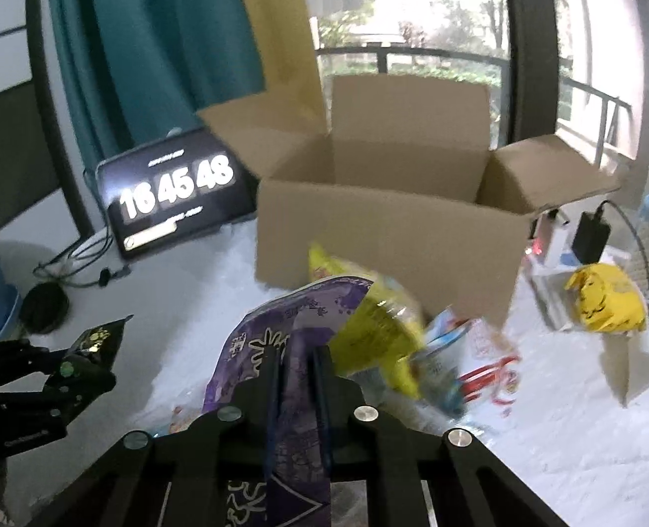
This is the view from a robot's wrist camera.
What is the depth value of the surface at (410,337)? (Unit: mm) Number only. 176
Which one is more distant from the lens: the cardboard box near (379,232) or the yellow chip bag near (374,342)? cardboard box
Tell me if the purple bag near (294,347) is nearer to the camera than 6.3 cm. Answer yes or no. No
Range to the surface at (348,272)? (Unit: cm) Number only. 22.4
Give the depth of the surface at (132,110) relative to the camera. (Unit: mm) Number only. 437
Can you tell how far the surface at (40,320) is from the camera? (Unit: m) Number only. 0.267
